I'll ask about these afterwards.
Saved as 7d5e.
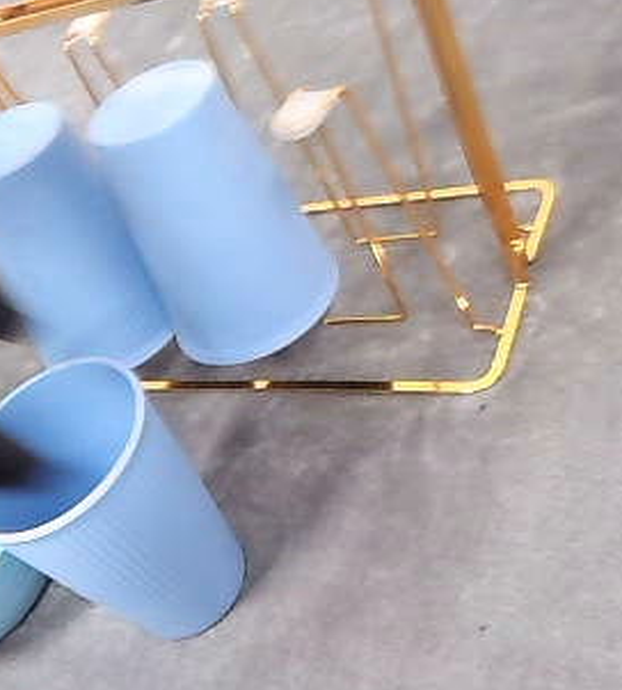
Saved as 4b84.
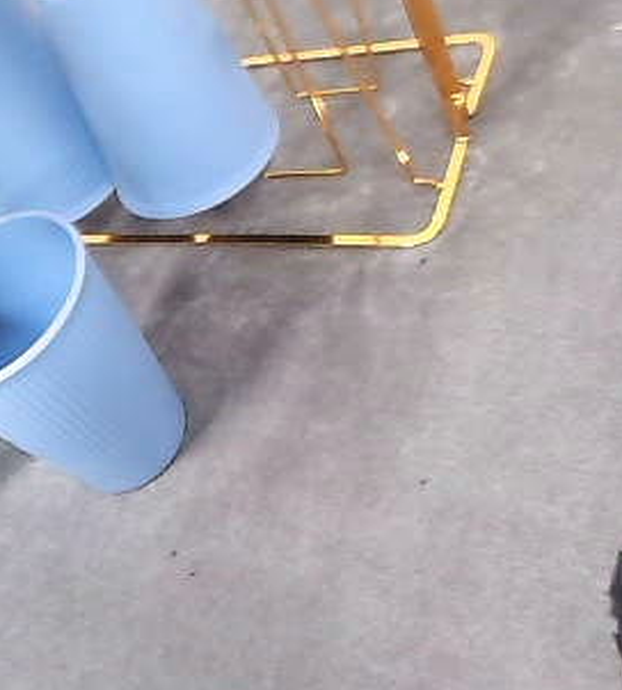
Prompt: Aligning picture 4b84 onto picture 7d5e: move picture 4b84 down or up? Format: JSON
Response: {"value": "down"}

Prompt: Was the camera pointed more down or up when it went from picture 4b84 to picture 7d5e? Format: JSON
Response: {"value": "up"}

